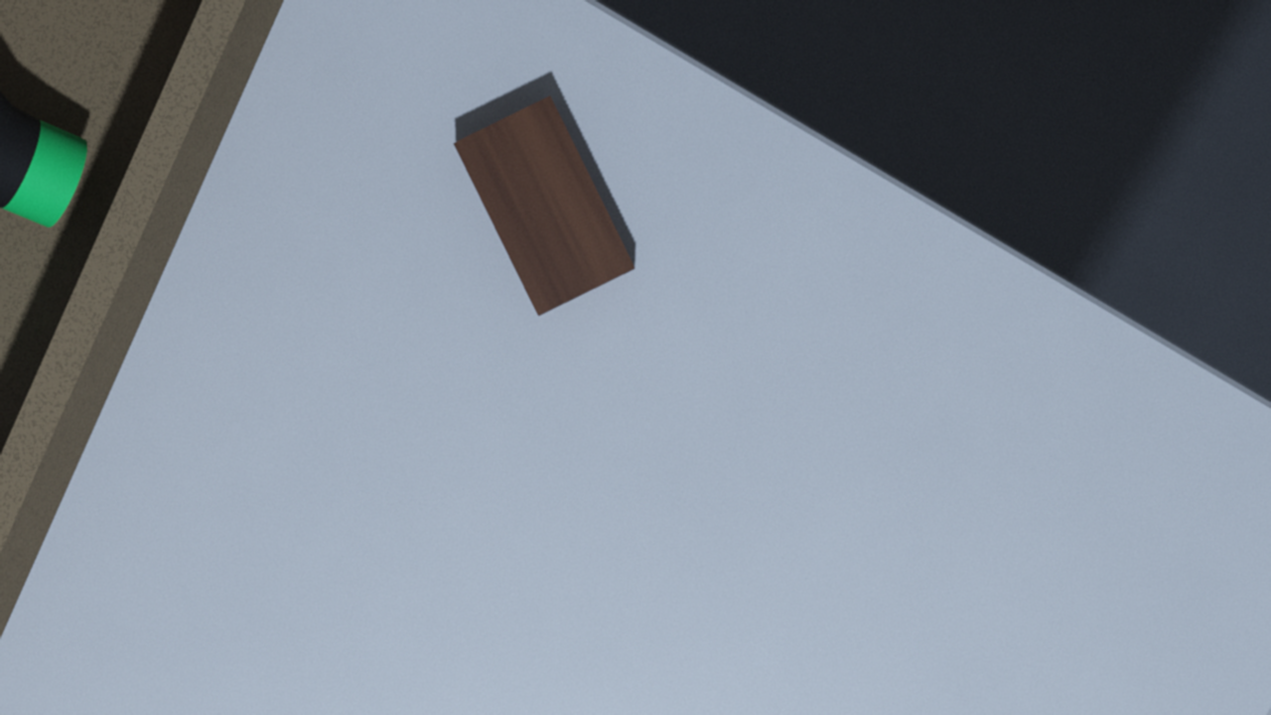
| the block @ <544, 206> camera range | 106.2 cm. |
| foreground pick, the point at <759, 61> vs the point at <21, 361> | The point at <21, 361>. |
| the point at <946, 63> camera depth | 200.6 cm. |
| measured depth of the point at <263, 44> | 107.8 cm. |
